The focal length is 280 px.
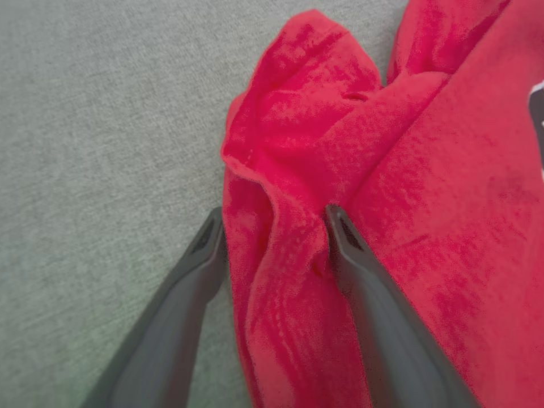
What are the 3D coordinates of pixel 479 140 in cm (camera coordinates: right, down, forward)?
(8.0, -2.5, 10.1)

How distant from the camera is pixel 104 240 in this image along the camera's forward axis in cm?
9.7

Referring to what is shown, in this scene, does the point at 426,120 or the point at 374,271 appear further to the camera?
the point at 426,120

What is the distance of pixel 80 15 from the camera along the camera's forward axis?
0.148m

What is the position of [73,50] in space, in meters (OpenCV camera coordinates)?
(-0.096, -0.075, 0.133)

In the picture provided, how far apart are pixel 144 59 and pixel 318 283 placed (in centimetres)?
12.6

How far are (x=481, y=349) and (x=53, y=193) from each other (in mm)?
154

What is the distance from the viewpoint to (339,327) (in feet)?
0.280

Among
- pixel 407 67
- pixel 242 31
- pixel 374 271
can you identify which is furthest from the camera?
pixel 242 31

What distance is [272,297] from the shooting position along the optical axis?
0.086m

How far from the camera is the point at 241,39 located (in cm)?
13.5

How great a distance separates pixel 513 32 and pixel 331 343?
0.155 m

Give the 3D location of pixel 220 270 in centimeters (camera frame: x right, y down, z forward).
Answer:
(-1.6, 2.0, 8.6)

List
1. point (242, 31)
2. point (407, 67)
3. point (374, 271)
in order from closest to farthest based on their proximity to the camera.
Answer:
point (374, 271)
point (407, 67)
point (242, 31)

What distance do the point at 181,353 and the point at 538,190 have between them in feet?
0.444

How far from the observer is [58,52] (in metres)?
0.133

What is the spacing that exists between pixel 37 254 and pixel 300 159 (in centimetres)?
9.6

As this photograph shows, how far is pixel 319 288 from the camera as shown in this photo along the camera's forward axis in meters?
0.089

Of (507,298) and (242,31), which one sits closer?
(507,298)

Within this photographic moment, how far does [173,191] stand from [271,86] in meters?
0.056

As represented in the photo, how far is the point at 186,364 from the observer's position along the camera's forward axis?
67 mm

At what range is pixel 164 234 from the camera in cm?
9.8

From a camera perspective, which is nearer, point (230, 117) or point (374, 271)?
point (374, 271)
